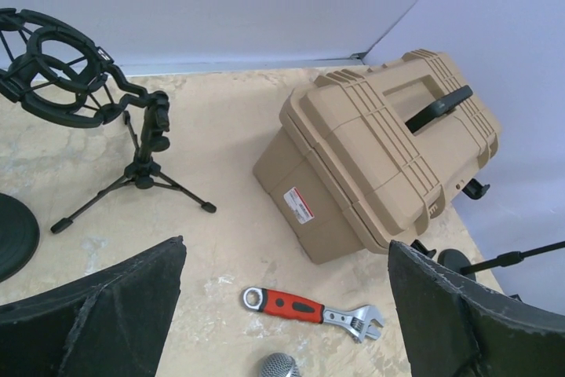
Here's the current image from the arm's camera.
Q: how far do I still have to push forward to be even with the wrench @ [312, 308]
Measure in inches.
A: 5.1
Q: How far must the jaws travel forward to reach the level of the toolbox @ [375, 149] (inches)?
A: 9.6
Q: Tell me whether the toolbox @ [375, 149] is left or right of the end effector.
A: right
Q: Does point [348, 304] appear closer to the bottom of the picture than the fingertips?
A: yes
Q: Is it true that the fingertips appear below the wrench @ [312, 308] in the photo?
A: no
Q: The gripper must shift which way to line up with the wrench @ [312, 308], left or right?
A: right
